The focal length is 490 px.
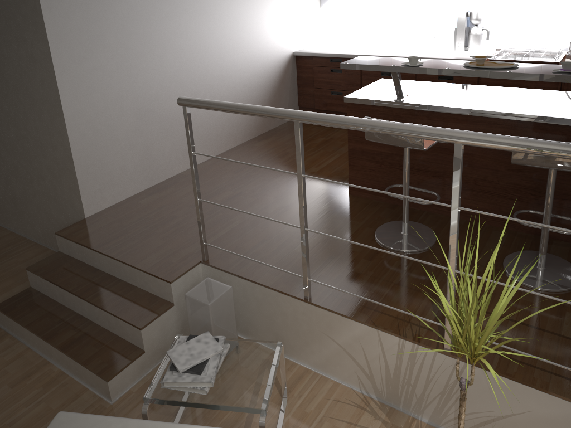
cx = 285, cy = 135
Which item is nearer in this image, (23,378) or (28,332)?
(23,378)

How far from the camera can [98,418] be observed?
6.01 feet

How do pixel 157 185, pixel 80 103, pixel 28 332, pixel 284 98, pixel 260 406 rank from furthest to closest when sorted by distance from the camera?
pixel 284 98 > pixel 157 185 > pixel 80 103 > pixel 28 332 > pixel 260 406

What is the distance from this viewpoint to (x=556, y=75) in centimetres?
261

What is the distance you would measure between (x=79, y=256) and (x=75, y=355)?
813 mm

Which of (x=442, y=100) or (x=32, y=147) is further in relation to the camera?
(x=32, y=147)

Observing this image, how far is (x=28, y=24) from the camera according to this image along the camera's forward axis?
3.37 metres

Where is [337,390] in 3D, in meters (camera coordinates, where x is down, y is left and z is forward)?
(1.36, -0.28, 2.60)

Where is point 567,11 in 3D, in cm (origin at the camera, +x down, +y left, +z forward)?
(-118, -268, 463)

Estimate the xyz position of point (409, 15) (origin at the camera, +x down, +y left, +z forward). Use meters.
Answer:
(-1.35, -1.40, 5.49)

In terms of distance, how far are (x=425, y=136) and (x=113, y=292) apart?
7.17 feet

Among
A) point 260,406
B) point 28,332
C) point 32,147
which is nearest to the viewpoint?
point 260,406

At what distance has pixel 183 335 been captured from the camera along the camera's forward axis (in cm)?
249

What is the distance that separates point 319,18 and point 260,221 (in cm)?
341

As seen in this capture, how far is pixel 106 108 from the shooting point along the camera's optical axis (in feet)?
12.3

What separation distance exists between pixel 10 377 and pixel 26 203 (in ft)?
5.71

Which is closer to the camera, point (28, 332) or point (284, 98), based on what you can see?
point (28, 332)

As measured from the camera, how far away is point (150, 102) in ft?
13.4

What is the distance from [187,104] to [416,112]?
61.3 inches

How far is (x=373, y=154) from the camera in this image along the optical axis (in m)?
3.60

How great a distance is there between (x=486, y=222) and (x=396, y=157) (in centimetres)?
73

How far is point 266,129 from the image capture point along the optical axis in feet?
18.0

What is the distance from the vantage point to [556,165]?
235 cm
